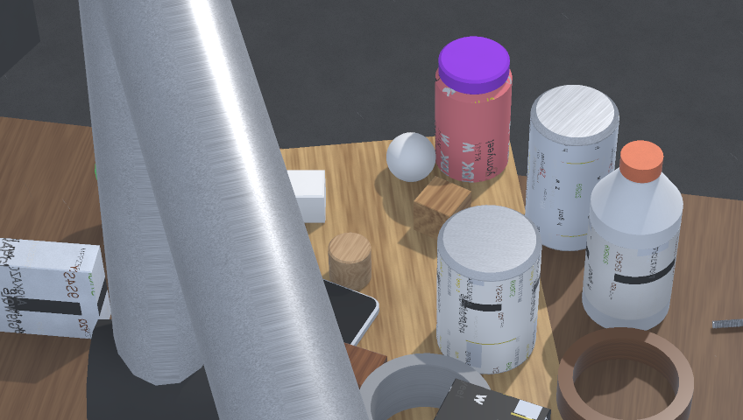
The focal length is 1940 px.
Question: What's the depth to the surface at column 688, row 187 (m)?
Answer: 2.77

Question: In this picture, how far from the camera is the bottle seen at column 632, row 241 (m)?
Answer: 1.38

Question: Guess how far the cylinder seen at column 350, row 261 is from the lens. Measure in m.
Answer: 1.46

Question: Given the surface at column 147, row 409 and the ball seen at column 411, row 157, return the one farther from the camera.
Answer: ball seen at column 411, row 157

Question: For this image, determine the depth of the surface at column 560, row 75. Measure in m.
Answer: 2.95

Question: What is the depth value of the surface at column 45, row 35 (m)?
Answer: 3.04

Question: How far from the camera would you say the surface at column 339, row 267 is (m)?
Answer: 1.47

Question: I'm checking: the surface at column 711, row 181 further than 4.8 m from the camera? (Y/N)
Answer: N.

